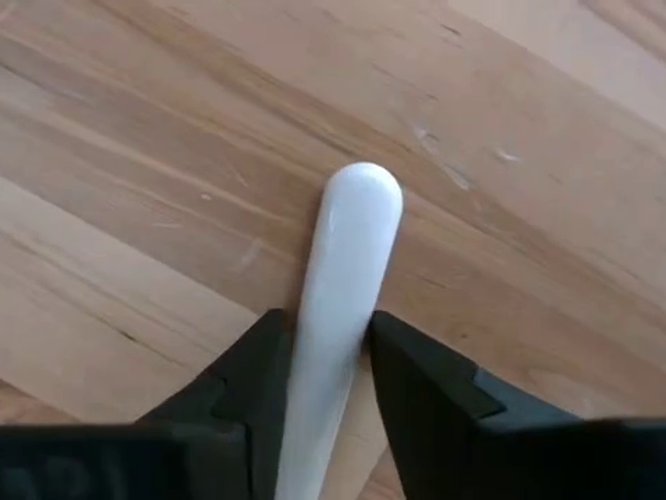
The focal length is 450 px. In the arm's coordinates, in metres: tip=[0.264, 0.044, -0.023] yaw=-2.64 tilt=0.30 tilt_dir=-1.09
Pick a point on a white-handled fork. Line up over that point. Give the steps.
White-handled fork: at (337, 297)
Where the gripper would land: (335, 326)
Offset right in the picture ~ -0.001 m
Offset up in the picture ~ 0.009 m
Picture right, in the arm's axes = (cos(yaw), sin(yaw)) = (cos(-2.64), sin(-2.64)) = (-0.877, -0.481)
Picture up, in the arm's axes = (-sin(yaw), cos(yaw)) = (0.481, -0.877)
Move = offset right * picture right + offset up * picture up = -0.001 * (-0.877, -0.481) + 0.009 * (0.481, -0.877) = (0.005, -0.007) m
New position = tip + move = (0.264, 0.044) + (0.005, -0.007) = (0.269, 0.037) m
Length of the move = sqrt(0.005**2 + (-0.007)**2) = 0.009 m
Lined up before the move (within 0.02 m)? 0.009 < 0.02, so yes
